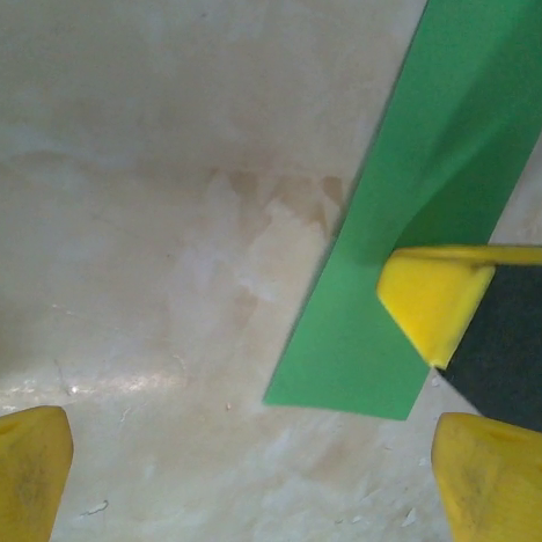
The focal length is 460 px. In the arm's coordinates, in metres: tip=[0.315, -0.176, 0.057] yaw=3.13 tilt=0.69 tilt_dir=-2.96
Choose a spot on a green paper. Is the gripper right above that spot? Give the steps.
Green paper: pixel (493, 49)
Where the gripper would land: (151, 350)
Gap right in the image ≈ 0.155 m
Gap up in the image ≈ 0.088 m
Image right, in the arm's axes = (cos(yaw), sin(yaw)) = (cos(3.13), sin(3.13)) = (-1.000, 0.012)
Image up, in the arm's axes = (-sin(yaw), cos(yaw)) = (-0.012, -1.000)
Move = gap right × image right + gap up × image up = 0.155 × (-1.000, 0.012) + 0.088 × (-0.012, -1.000) = (-0.156, -0.086) m
Target = tip + move = (0.315, -0.176) + (-0.156, -0.086) = (0.159, -0.262) m
Distance to move = √((-0.156)² + (-0.086)²) = 0.178 m
Lined up (within 0.02 m)? 0.178 ≥ 0.02, so no
